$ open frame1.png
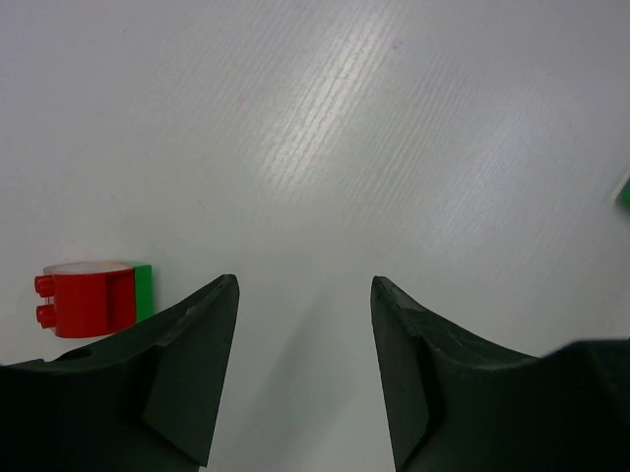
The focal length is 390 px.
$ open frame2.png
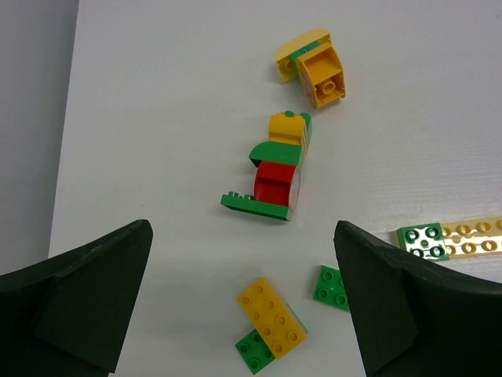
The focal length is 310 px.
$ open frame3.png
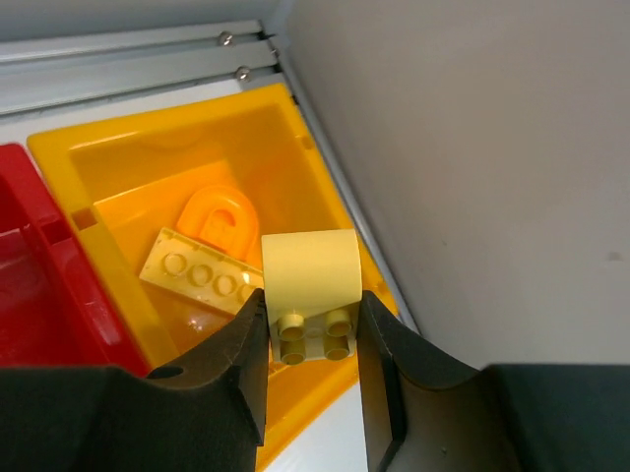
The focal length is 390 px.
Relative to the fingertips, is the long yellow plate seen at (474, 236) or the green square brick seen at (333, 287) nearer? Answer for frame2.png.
green square brick
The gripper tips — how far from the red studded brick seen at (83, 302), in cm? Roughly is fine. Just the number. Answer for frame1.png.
12
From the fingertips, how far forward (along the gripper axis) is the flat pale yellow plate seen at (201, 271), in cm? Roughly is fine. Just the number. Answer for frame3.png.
6
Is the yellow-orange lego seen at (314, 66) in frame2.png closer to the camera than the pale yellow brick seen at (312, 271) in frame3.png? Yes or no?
no
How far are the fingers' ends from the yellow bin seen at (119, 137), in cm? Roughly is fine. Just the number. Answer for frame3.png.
10
